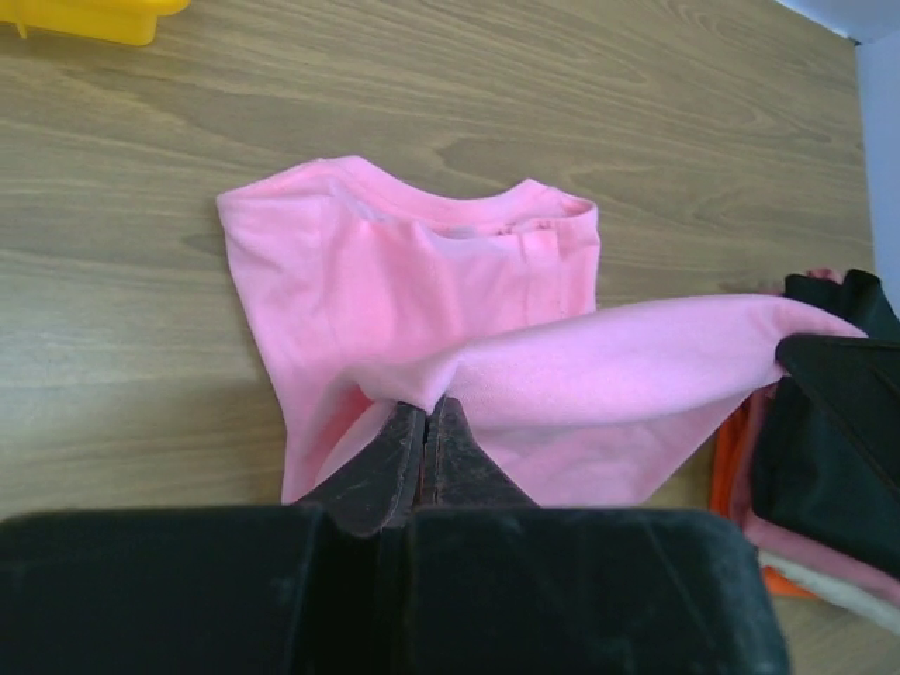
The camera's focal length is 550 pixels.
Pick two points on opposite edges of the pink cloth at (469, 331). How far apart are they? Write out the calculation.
True span ≈ 24.3 cm
Edge pixels: (252, 328), (783, 336)
Apparent span = √((783 − 252)² + (336 − 328)²) = 531 px
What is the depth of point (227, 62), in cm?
28.1
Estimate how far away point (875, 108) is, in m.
0.630
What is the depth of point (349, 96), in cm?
31.2
